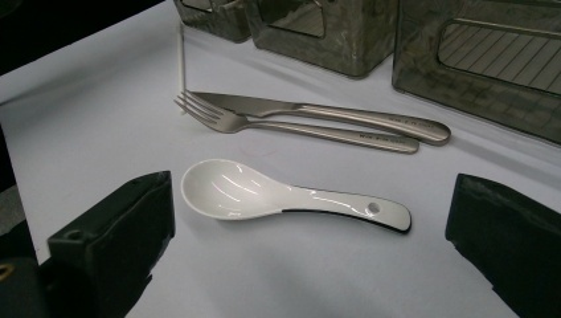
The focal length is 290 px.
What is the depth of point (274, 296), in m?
0.143
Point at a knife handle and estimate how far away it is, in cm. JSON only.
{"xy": [428, 130], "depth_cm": 18.8}
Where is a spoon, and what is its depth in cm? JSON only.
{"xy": [228, 192], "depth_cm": 18.5}
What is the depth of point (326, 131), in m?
0.209
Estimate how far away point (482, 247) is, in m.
0.074
